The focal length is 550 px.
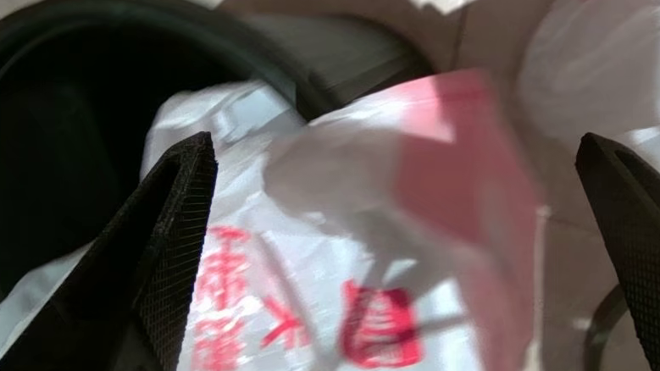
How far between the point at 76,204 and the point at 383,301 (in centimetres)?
24.9

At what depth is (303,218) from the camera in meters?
0.198

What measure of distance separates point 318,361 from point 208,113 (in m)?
0.105

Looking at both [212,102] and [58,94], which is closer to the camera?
[212,102]

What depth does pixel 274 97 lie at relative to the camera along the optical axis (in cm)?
20.0

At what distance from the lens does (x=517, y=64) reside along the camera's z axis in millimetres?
412

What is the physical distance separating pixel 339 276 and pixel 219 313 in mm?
57

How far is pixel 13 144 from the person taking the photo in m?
0.309

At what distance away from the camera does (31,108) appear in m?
0.305

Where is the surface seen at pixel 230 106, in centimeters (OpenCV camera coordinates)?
(-3.7, -2.9, 20.6)

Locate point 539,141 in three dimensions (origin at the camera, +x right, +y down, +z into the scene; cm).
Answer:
(16.6, -3.5, 43.2)

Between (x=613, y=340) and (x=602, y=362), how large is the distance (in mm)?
25

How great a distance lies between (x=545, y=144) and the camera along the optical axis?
0.430 m

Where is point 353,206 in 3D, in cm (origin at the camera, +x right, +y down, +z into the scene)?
(0.8, 0.7, 19.0)

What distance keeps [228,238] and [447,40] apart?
28.3 cm

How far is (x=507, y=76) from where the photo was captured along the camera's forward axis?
419 millimetres

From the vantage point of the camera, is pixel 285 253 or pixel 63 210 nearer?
pixel 285 253

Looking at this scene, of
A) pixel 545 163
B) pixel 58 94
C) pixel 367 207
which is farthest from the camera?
pixel 545 163

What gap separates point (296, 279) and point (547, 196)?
312 mm

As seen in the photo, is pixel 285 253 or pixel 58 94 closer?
pixel 285 253

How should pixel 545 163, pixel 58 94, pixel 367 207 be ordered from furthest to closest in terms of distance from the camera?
1. pixel 545 163
2. pixel 58 94
3. pixel 367 207

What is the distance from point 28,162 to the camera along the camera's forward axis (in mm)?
325

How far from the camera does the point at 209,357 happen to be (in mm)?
228
